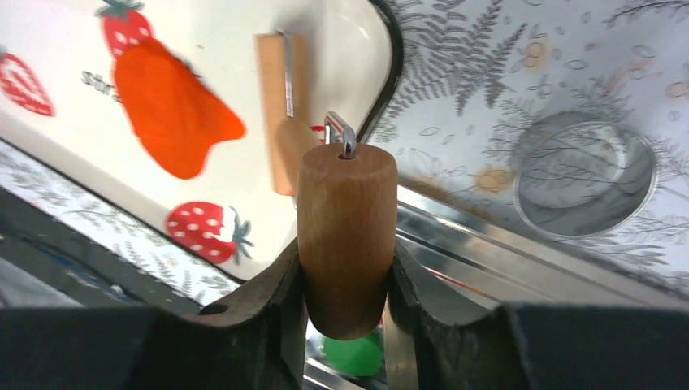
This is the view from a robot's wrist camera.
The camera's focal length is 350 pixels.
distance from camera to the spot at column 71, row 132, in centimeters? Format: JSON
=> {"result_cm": 32.2}
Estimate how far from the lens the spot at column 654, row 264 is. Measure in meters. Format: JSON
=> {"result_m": 0.236}
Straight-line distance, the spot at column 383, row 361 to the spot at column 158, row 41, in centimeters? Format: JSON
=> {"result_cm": 33.4}
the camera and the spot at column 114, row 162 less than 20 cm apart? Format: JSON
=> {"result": false}
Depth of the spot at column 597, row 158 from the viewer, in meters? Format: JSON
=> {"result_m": 0.217}
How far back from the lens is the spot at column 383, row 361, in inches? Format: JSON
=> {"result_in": 13.3}
